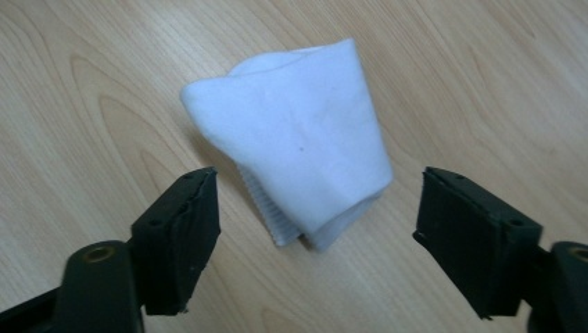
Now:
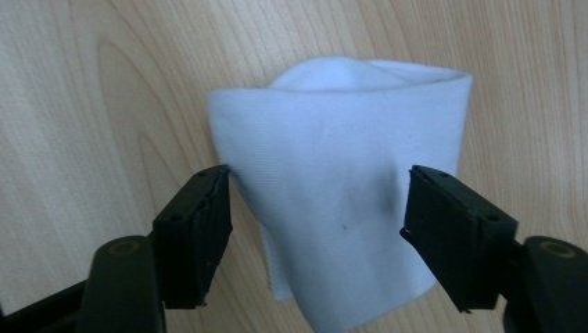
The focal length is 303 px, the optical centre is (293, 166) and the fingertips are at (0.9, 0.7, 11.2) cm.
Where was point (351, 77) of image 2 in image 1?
[274, 62]
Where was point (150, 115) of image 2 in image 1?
[146, 137]
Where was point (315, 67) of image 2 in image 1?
[248, 63]
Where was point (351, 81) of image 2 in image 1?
[274, 64]
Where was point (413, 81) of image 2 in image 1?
[313, 51]
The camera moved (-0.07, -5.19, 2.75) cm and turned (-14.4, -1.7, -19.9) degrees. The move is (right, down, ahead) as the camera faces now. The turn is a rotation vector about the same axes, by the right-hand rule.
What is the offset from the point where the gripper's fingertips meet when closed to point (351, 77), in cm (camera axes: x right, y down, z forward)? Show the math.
In image 1: (274, 62)
Lens distortion: small
Corrected for the turn = (274, 62) rotated by (14.4, 1.7, 19.9) degrees = (337, -30)
Shift in y = -30 − 77 = -107 px
Pixels from centre = -30 − 166 = -196 px
Depth = (focal length × move down − pixels from centre × move ahead) / shift = (303 × (-5.19) − (-196) × 2.75) / (-107) = (-1572.57 − (-539)) / (-107) = -1033.57 / (-107) = 9.7 cm
Right of the camera = (x − centre x) × depth / focal length = (351 − 293) × 9.7 / 303 = 1.9 cm
Down from the camera = (y − centre y) × depth / focal length = (77 − 166) × 9.7 / 303 = -2.8 cm
From the fingertips = (right, down, depth) − fingertips = (1.9, -2.8, 9.7) − (0.9, 0.7, 11.2) = (1.0, -3.5, -1.5) cm
Between the fingers? no
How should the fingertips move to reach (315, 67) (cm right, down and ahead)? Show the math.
In image 1: (248, 63)
Lens distortion: small
Corrected for the turn = (248, 63) rotated by (14.4, 1.7, 19.9) degrees = (309, -40)
Shift in y = -40 − 67 = -107 px
Pixels from centre = -40 − 166 = -206 px
Depth = (focal length × move down − pixels from centre × move ahead) / shift = (303 × (-5.19) − (-206) × 2.75) / (-107) = (-1572.57 − (-566.5)) / (-107) = -1006.07 / (-107) = 9.4 cm
Right of the camera = (x − centre x) × depth / focal length = (315 − 293) × 9.4 / 303 = 0.7 cm
Down from the camera = (y − centre y) × depth / focal length = (67 − 166) × 9.4 / 303 = -3.1 cm
From the fingertips = (right, down, depth) − fingertips = (0.7, -3.1, 9.4) − (0.9, 0.7, 11.2) = (-0.2, -3.8, -1.8) cm
Between the fingers? no
